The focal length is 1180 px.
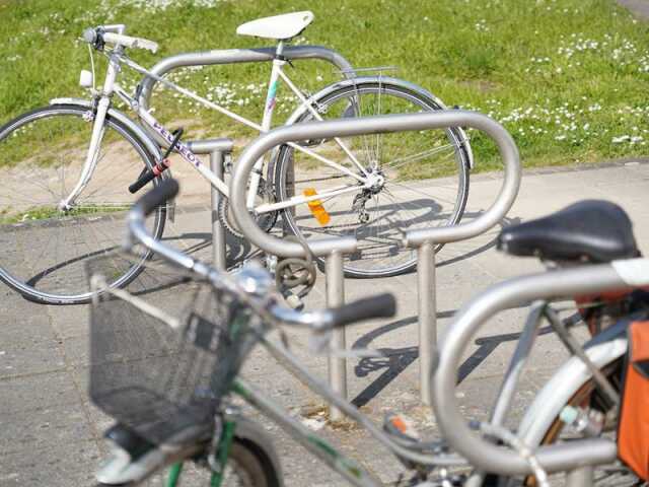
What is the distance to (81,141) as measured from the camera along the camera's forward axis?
615 centimetres

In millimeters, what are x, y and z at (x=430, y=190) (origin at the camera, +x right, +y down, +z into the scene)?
(641, -322, 7129)

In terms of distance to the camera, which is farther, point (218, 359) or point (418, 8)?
point (418, 8)

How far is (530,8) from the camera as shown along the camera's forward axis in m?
11.6

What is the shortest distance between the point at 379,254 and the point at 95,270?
10.6 feet

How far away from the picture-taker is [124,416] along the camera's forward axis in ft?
8.15

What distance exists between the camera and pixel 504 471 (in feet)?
8.75

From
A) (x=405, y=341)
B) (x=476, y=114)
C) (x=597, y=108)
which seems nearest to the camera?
(x=476, y=114)

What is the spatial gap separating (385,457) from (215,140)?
1948mm

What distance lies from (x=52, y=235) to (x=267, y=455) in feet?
13.4

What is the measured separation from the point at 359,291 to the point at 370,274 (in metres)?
0.15

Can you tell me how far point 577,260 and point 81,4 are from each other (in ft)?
35.8

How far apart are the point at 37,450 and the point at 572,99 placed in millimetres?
5946

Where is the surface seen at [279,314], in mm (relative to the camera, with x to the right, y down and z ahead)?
(-91, 143, 2383)

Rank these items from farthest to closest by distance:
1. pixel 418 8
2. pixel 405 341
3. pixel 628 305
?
1. pixel 418 8
2. pixel 405 341
3. pixel 628 305

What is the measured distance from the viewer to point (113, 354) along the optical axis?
271 centimetres

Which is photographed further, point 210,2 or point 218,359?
point 210,2

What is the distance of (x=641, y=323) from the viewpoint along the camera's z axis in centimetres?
273

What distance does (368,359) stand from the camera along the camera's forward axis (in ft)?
16.0

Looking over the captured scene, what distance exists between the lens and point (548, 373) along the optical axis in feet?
15.3

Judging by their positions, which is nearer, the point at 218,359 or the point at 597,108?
the point at 218,359

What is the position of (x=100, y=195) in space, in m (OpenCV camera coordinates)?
(-1.21, -0.26, 6.39)

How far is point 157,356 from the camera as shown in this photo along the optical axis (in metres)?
2.62
